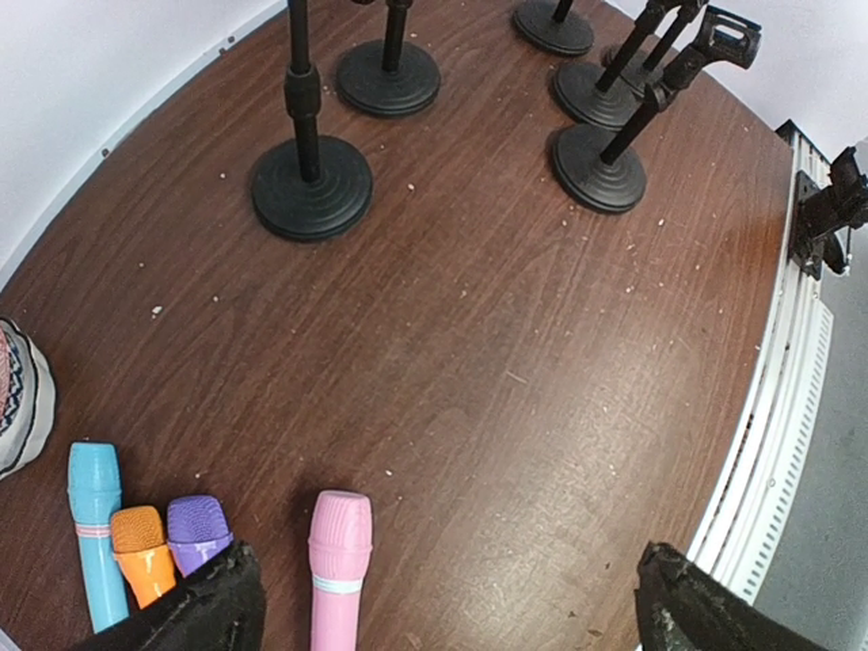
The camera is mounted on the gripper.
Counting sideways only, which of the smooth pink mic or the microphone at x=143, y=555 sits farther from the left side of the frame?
The smooth pink mic

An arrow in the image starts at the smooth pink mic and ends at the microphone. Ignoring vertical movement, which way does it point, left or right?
Left

